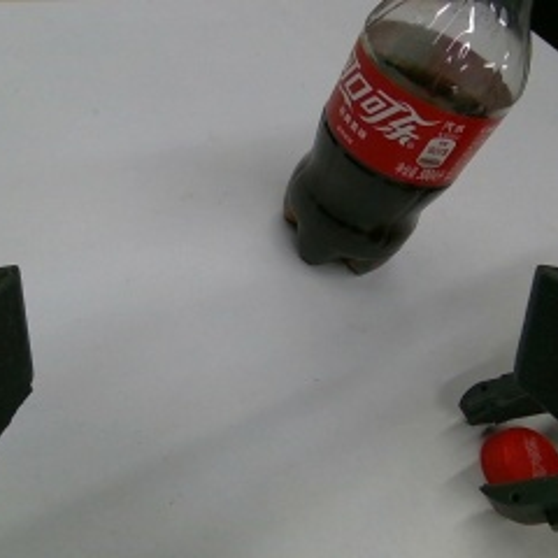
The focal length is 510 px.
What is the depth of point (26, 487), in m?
0.158
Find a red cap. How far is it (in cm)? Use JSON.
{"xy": [524, 454], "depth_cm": 19.7}
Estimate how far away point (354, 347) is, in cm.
22.3
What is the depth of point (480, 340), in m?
0.245
